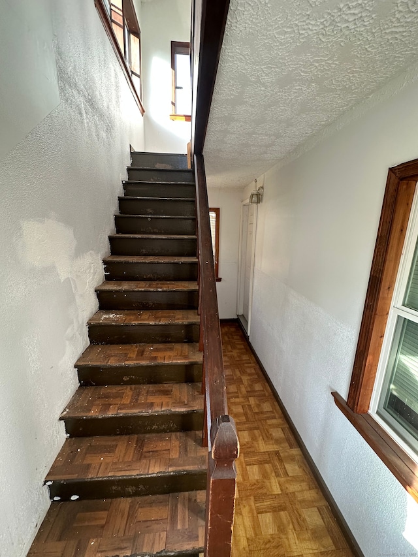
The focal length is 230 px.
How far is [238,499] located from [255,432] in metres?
0.52

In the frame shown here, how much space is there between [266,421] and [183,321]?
4.26 feet

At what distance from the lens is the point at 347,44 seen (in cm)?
79

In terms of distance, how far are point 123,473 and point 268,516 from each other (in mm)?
965

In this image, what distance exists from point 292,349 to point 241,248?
87.9 inches

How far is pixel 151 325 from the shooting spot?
1.53 metres

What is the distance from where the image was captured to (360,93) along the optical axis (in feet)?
3.61

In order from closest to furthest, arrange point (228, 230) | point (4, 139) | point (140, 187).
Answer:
point (4, 139) < point (140, 187) < point (228, 230)

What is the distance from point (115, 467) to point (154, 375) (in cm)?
45

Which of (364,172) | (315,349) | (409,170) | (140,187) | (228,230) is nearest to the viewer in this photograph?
(409,170)

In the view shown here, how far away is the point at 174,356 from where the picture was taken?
1421mm

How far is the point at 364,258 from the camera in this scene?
119 cm

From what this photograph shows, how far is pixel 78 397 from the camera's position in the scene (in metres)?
1.28

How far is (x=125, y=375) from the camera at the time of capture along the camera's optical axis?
1.37m

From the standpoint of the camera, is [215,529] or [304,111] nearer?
[215,529]

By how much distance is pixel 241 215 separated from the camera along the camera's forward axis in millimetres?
3869

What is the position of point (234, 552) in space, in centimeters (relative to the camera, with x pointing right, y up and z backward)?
(14, -145, -122)

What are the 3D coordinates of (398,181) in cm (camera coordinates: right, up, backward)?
(81, 42, -99)

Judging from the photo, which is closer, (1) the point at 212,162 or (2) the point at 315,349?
(2) the point at 315,349

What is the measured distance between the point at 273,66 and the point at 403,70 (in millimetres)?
535

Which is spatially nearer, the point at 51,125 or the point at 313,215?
the point at 51,125

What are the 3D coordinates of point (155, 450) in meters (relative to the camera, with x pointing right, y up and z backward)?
(-0.27, -0.87, -1.17)

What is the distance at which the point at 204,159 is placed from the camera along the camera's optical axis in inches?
88.5
